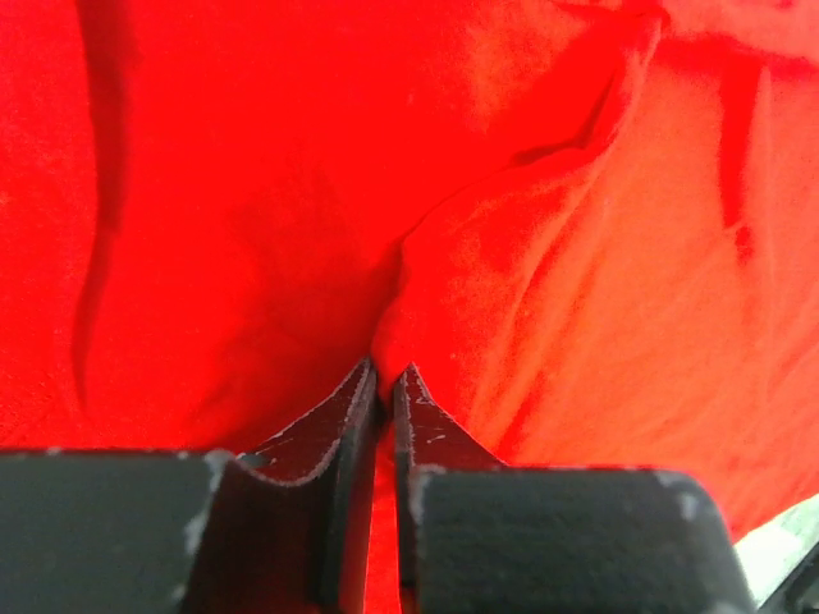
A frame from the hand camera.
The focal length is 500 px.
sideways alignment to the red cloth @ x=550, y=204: 5.1 cm right.
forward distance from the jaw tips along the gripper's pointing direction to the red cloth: 4.7 cm.
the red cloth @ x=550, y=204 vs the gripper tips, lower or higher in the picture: Higher.
